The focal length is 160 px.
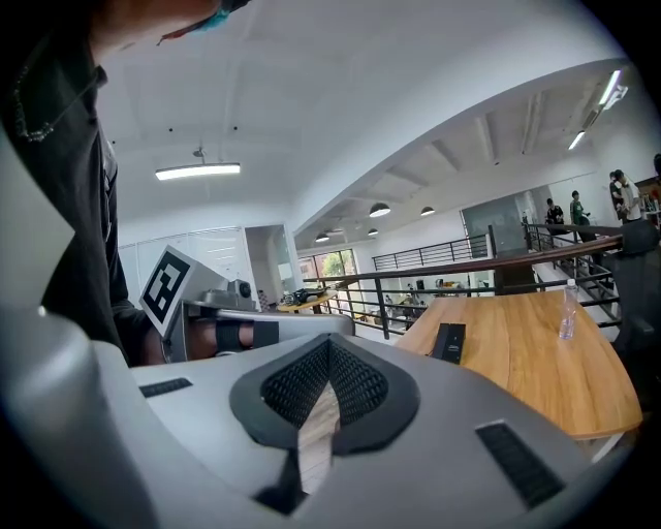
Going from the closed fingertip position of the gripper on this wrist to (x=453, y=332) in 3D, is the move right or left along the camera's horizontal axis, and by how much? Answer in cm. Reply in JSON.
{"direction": "right", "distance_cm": 53.9}

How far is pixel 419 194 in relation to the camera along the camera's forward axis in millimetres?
6164

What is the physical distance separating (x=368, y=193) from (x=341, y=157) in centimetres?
412.5

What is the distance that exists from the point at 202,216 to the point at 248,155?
4.877 ft

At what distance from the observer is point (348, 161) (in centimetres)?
182.0

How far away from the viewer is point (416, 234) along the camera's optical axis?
6.802m

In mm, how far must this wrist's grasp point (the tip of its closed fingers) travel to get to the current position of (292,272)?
3432

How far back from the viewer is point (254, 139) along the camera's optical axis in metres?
2.211

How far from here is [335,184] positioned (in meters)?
2.106

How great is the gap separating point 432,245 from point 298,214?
237.79 inches

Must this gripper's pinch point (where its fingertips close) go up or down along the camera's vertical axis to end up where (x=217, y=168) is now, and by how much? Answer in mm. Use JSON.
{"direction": "up", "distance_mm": 1304}

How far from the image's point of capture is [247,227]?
2.998 m

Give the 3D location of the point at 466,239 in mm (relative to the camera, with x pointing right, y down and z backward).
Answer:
(5450, -910, -5122)

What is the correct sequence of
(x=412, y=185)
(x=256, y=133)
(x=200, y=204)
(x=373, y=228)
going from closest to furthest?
(x=256, y=133) → (x=200, y=204) → (x=412, y=185) → (x=373, y=228)

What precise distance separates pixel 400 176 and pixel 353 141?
155.75 inches

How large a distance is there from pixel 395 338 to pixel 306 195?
109.94 inches

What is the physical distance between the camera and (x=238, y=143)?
2.149 meters

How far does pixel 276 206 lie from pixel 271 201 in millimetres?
151

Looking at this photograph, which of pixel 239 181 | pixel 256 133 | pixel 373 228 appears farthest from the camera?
pixel 373 228

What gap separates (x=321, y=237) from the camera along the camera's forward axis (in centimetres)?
589.7

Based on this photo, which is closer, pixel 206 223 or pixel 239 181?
pixel 206 223

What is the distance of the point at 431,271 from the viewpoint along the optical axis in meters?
1.294

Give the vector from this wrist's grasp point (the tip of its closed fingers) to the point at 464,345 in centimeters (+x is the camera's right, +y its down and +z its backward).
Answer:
(60.4, 32.2, -41.9)

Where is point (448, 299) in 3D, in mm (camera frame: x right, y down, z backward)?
(922, 291, -1040)

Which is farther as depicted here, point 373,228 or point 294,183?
point 373,228

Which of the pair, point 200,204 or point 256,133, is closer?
point 256,133

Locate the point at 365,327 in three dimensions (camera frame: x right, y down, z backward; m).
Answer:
(0.526, 0.997, -2.266)
